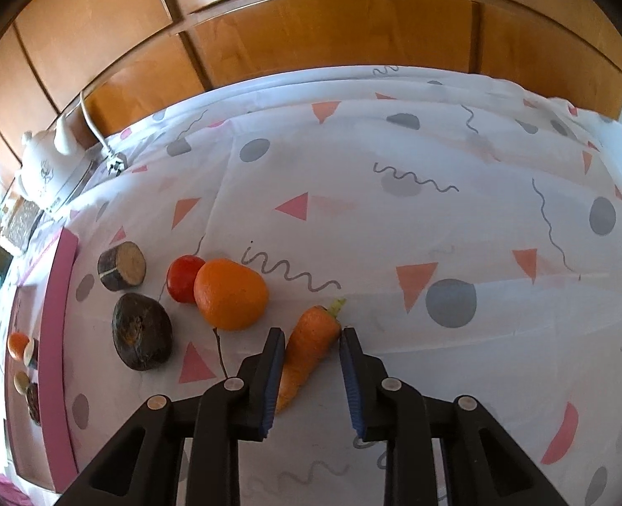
* **distance to the surface at (464, 317) minus distance to the surface at (366, 418):** 5.2 centimeters
* **sensor-to-surface at (401, 341) distance:** 11.9 centimeters
* **dist the surface at (476, 284) to the surface at (464, 317):** 2.3 centimeters
